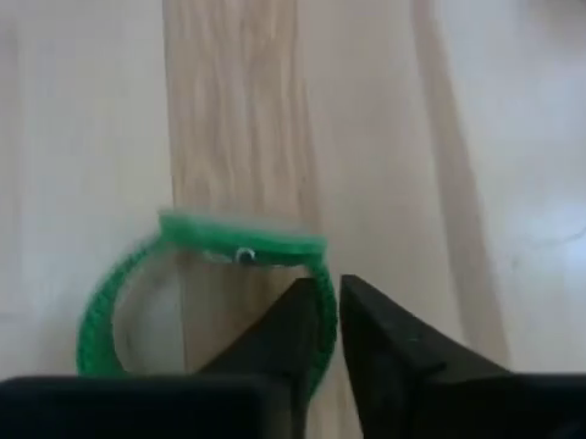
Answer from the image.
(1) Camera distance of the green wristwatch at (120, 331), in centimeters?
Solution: about 11.3cm
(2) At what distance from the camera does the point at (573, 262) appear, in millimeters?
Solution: about 143mm
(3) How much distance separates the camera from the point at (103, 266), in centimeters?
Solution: about 11.5cm
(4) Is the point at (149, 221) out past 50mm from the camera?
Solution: yep
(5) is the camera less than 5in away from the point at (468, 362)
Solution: yep
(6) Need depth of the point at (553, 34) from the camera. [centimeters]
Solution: about 15.8cm
